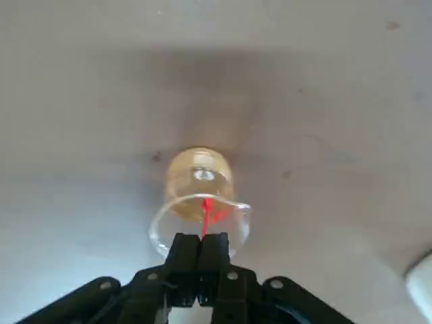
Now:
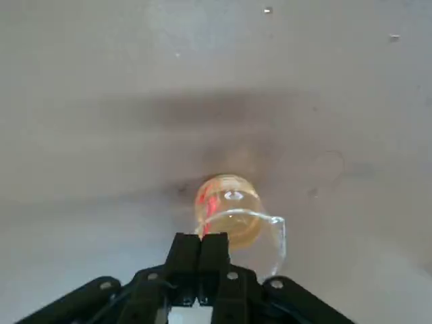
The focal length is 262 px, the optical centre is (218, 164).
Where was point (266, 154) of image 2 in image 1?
[244, 131]
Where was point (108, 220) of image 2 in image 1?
[76, 180]
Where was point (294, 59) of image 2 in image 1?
[285, 32]
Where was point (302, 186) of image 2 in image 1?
[277, 167]
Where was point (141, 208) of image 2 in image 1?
[111, 172]
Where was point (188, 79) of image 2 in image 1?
[168, 41]
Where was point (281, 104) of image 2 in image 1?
[266, 80]
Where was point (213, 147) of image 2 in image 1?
[190, 117]
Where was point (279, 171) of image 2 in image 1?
[256, 149]
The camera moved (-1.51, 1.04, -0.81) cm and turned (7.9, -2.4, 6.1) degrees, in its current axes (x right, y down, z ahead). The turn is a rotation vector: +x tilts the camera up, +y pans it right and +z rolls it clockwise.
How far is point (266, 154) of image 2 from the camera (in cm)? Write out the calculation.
In image 1: (244, 131)
Lens distortion: small
Without the rotation = (244, 131) rotated by (-7.9, 2.4, -6.1) degrees = (253, 164)
Shift in x = 253 − 266 = -13 px
Pixels from centre = 253 − 218 = 35 px
Depth = (focal length × move right − pixels from centre × move ahead) ÷ shift = (262 × (-1.51) − 35 × (-0.81)) ÷ (-13) = (-395.62 − (-28.35)) ÷ (-13) = -367.27 ÷ (-13) = 28.3 cm
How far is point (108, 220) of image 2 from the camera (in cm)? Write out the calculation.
In image 1: (76, 180)
Lens distortion: small
Without the rotation = (76, 180) rotated by (-7.9, 2.4, -6.1) degrees = (91, 231)
Shift in x = 91 − 108 = -17 px
Pixels from centre = 91 − 218 = -127 px
Depth = (focal length × move right − pixels from centre × move ahead) ÷ shift = (262 × (-1.51) − (-127) × (-0.81)) ÷ (-17) = (-395.62 − 102.87) ÷ (-17) = -498.49 ÷ (-17) = 29.3 cm
